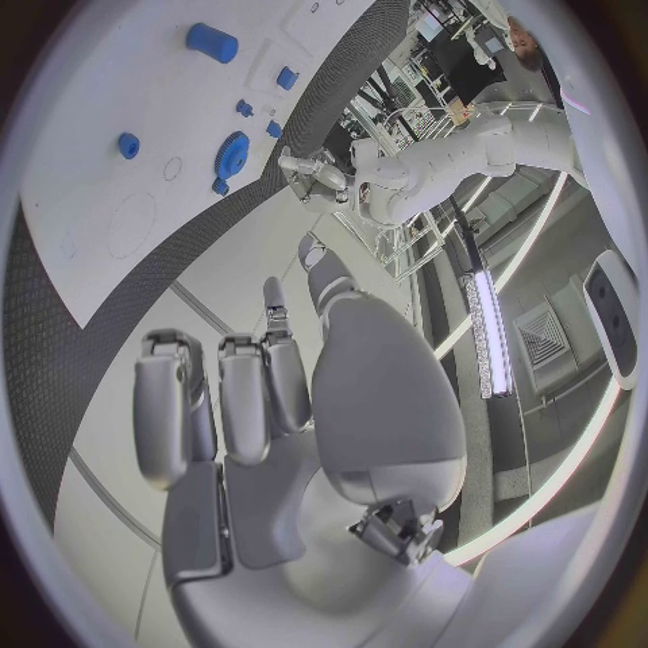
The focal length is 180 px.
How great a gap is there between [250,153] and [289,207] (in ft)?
3.673

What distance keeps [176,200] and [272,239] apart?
1125mm

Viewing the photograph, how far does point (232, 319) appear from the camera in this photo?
1.062m

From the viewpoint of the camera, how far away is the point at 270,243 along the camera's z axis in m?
1.218

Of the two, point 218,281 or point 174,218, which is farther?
point 218,281

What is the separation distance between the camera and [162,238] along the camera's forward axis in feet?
0.608

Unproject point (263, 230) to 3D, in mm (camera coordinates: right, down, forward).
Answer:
(-377, -522, 1164)

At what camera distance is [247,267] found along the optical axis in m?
1.118

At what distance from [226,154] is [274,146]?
0.183 metres

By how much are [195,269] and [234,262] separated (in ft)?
0.822

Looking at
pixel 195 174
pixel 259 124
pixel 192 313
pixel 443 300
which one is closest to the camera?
pixel 195 174

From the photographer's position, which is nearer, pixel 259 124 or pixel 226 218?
pixel 259 124

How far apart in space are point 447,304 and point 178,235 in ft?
10.153

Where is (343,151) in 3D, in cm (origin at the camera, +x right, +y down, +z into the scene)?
(24.7, -138.2, 150.7)

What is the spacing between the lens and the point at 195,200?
0.680ft

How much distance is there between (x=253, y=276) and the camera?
45.47 inches

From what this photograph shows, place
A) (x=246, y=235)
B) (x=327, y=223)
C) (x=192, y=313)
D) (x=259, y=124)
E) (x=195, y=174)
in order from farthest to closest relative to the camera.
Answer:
(x=327, y=223), (x=246, y=235), (x=192, y=313), (x=259, y=124), (x=195, y=174)

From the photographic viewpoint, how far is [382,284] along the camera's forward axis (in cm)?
144.7

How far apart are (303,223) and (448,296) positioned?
7.836 ft

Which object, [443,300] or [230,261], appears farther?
[443,300]

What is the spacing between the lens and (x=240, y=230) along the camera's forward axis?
40.96 inches

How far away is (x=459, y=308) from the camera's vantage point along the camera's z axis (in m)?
2.181

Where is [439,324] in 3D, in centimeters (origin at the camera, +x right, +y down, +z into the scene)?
(177.4, -0.4, 235.8)
